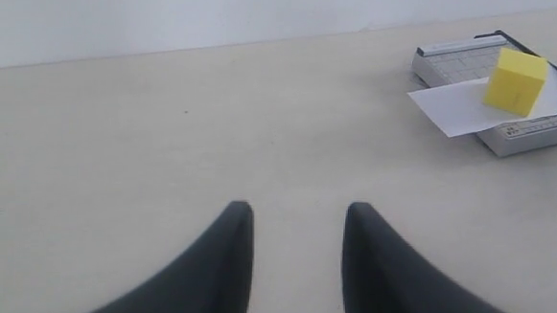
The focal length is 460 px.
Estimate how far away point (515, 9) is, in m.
0.970
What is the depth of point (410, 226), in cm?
52.3
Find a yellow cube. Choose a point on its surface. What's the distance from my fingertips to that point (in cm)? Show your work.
Where the fingertips would meet: pixel (299, 236), depth ≈ 12.1 cm
Yellow cube: pixel (516, 81), depth ≈ 61.1 cm
Ahead = object depth - fingertip depth = 61.1 - 12.1 = 49.0 cm
Right of the fingertips ≈ 28.4 cm
Down from the fingertips ≈ -9.0 cm
Distance = √(ahead² + right² + down²) = √(49.0² + 28.4² + (-9.0)²) = 57.3 cm
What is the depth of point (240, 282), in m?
0.098
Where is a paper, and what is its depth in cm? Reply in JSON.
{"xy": [454, 106], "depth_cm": 63.9}
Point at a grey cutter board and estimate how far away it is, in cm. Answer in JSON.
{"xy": [446, 63], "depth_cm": 72.4}
